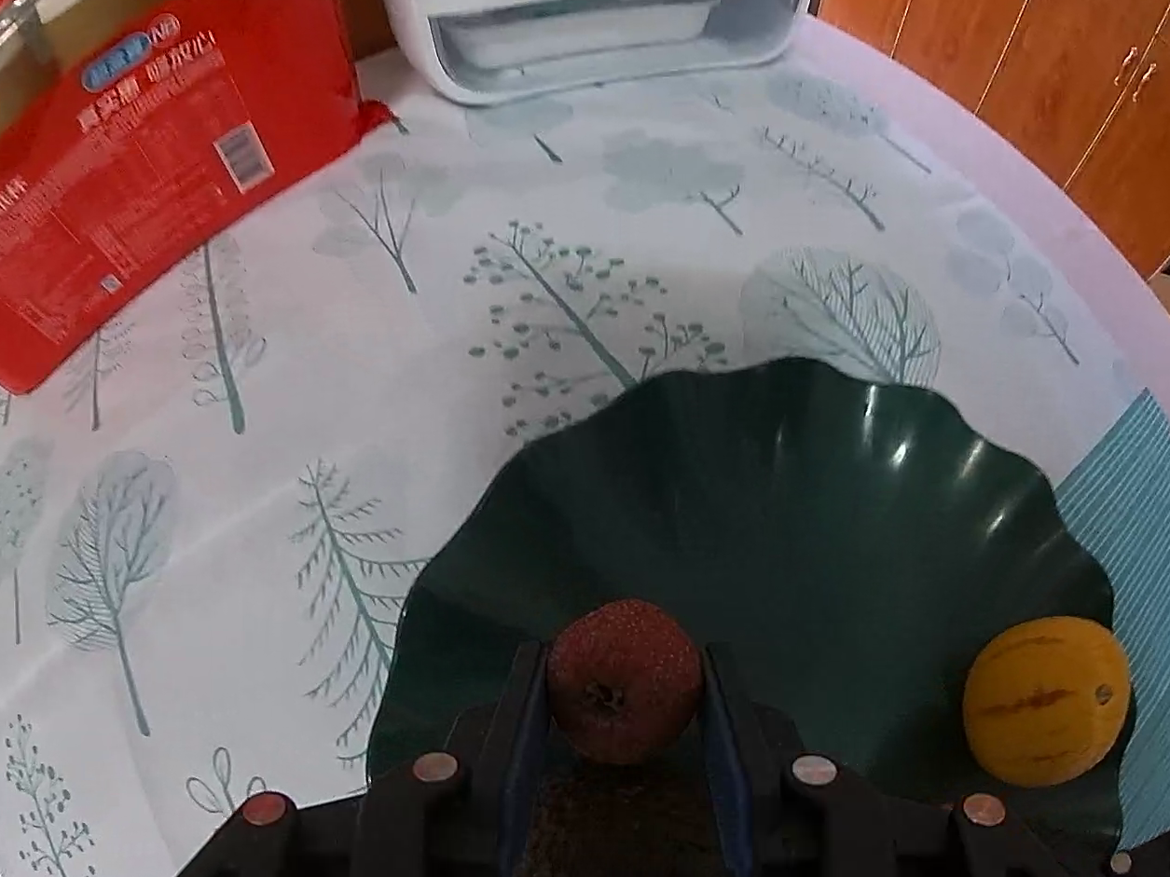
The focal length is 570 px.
Does the dark red fruit at 620,669 fit in 7 centimetres of space side to side? yes
Compare the depth of the green dish and the dark red fruit at 620,669; which is closer to the camera? Answer in a sentence. Between the green dish and the dark red fruit at 620,669, the one closer to the camera is the dark red fruit.
